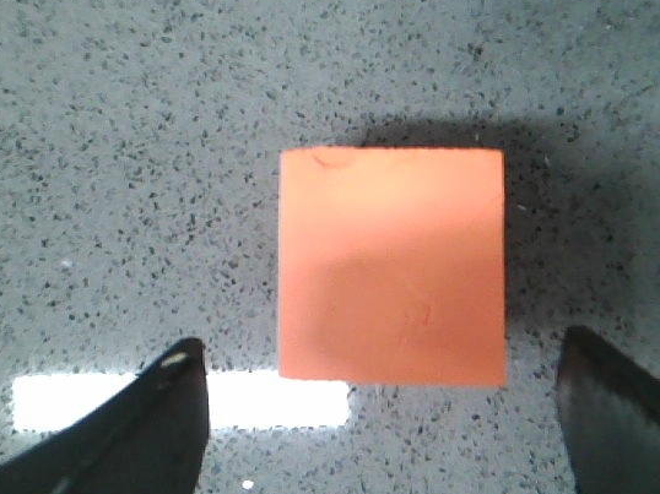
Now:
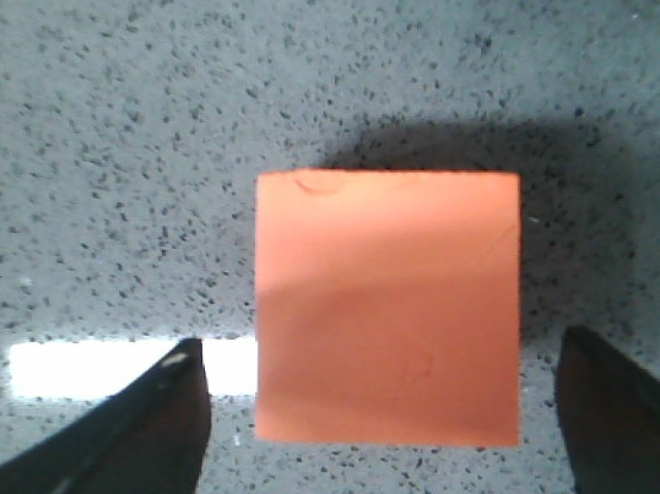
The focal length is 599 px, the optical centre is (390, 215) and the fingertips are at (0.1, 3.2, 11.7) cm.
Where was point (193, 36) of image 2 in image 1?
[220, 45]
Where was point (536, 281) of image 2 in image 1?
[525, 263]
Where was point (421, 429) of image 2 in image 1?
[420, 369]
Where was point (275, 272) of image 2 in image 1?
[295, 236]
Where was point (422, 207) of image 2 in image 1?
[418, 174]
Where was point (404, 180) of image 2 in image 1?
[405, 155]
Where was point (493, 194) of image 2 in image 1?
[481, 166]
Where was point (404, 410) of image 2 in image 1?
[405, 352]
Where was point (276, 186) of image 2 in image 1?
[296, 161]
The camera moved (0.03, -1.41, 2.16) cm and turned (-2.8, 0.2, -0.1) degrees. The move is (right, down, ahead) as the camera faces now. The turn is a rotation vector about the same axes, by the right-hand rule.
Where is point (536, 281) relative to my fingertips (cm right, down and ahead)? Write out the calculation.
In image 1: (525, 263)
Lens distortion: small
With the camera's turn undone = (525, 263) rotated by (2.8, -0.2, 0.1) degrees = (522, 234)
Shift in y = 234 − 281 = -47 px
Pixels from centre = 234 − 215 = 19 px
Depth = (focal length × move down − pixels from centre × move ahead) ÷ shift = (599 × (-1.41) − 19 × 2.16) ÷ (-47) = (-844.59 − 41.04) ÷ (-47) = -885.63 ÷ (-47) = 18.8 cm
Right of the camera = (x − centre x) × depth ÷ focal length = (536 − 390) × 18.8 ÷ 599 = 4.6 cm
Down from the camera = (y − centre y) × depth ÷ focal length = (281 − 215) × 18.8 ÷ 599 = 2.1 cm
From the fingertips = (right, down, depth) − fingertips = (4.6, 2.1, 18.8) − (0.1, 3.2, 11.7) = (4.5, -1.1, 7.1) cm
Between the fingers? no
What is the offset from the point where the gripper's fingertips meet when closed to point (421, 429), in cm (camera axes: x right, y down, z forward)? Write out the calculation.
In image 1: (420, 369)
Lens distortion: small
With the camera's turn undone = (420, 369) rotated by (2.8, -0.2, 0.1) degrees = (417, 338)
Shift in y = 338 − 429 = -91 px
Pixels from centre = 338 − 215 = 123 px
Depth = (focal length × move down − pixels from centre × move ahead) ÷ shift = (599 × (-1.41) − 123 × 2.16) ÷ (-91) = (-844.59 − 265.68) ÷ (-91) = -1110.27 ÷ (-91) = 12.2 cm
Right of the camera = (x − centre x) × depth ÷ focal length = (421 − 390) × 12.2 ÷ 599 = 0.6 cm
Down from the camera = (y − centre y) × depth ÷ focal length = (429 − 215) × 12.2 ÷ 599 = 4.4 cm
From the fingertips = (right, down, depth) − fingertips = (0.6, 4.4, 12.2) − (0.1, 3.2, 11.7) = (0.5, 1.2, 0.5) cm
Between the fingers? maybe
